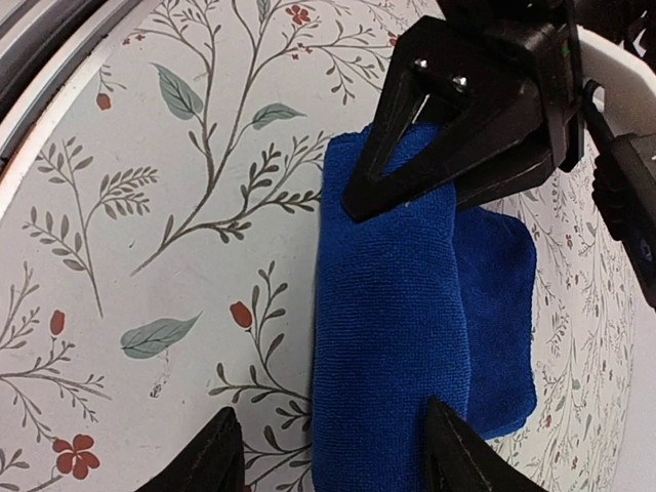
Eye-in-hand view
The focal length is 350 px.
Please estimate how far the layered blue cloth seen at (x=424, y=286) lies ahead of the gripper tips along its pointing axis. [centimetres]
=> ~3.2 centimeters
What direction, left or right, puts the gripper in line with the layered blue cloth seen at (x=424, y=286)?
=> right
Using the camera on my hand, how far up or down is the layered blue cloth seen at (x=424, y=286) from where I point (centimetres)?
=> up: 2.7 centimeters
